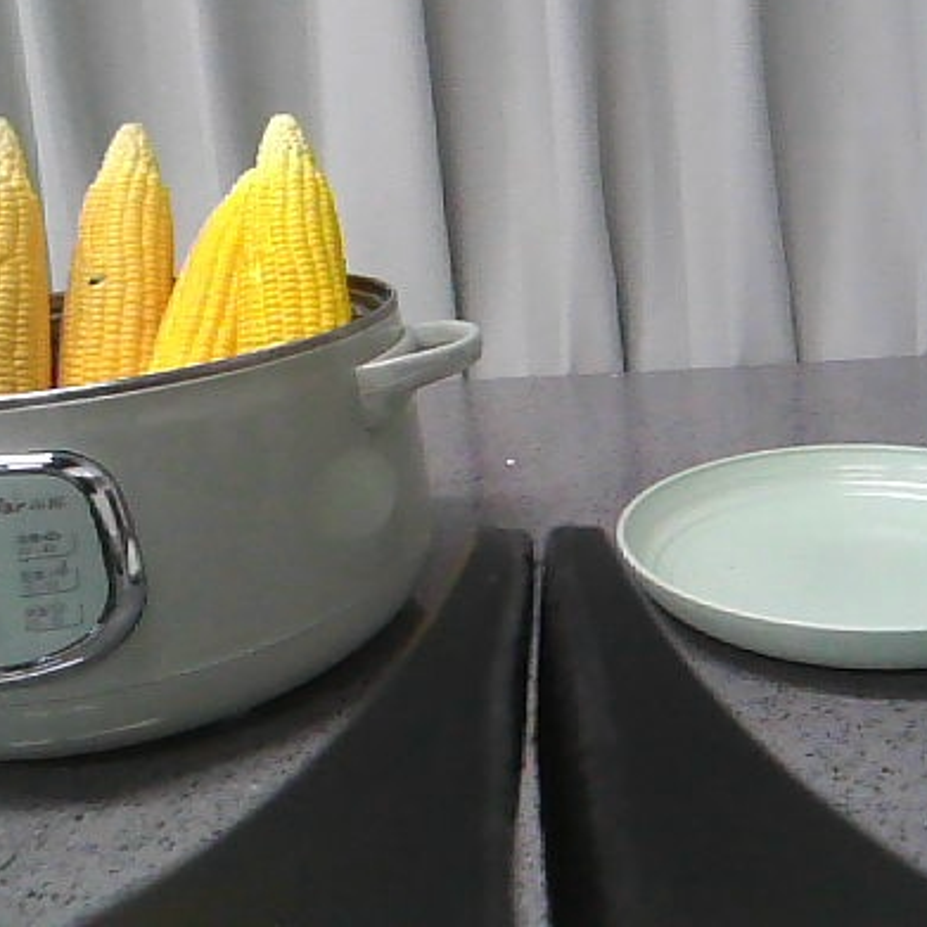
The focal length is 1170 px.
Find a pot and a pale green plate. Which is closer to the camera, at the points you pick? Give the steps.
Pot: at (79, 570), depth ≈ 36.5 cm
Pale green plate: at (890, 558), depth ≈ 49.9 cm
Comparison: 36.5 < 49.9
Answer: pot
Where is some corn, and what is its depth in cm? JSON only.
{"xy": [122, 261], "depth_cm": 53.5}
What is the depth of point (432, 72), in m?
0.862
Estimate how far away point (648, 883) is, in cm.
6.1
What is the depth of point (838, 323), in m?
0.872
